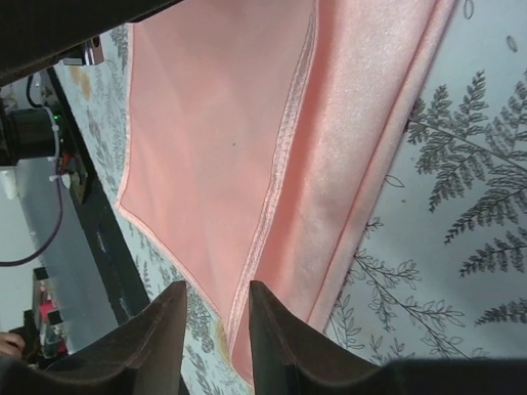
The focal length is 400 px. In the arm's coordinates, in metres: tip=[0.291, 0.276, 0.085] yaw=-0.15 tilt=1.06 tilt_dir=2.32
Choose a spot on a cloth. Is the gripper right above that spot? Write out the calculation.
Cloth: pixel (273, 95)
Where the gripper would land: (337, 255)
Error right in the picture: about -0.044 m
Error up in the picture: about 0.071 m
Picture right, in the arm's axes = (cos(yaw), sin(yaw)) = (cos(-0.15), sin(-0.15)) = (0.989, -0.149)
Picture up, in the arm's axes = (-sin(yaw), cos(yaw)) = (0.149, 0.989)
Move = error right * picture right + error up * picture up = -0.044 * (0.989, -0.149) + 0.071 * (0.149, 0.989) = (-0.033, 0.077) m
Target = tip + move = (0.291, 0.276) + (-0.033, 0.077) = (0.258, 0.353) m
Distance to move = sqrt((-0.033)^2 + 0.077^2) = 0.084 m
Lined up (within 0.02 m)? 0.084 >= 0.02, so no
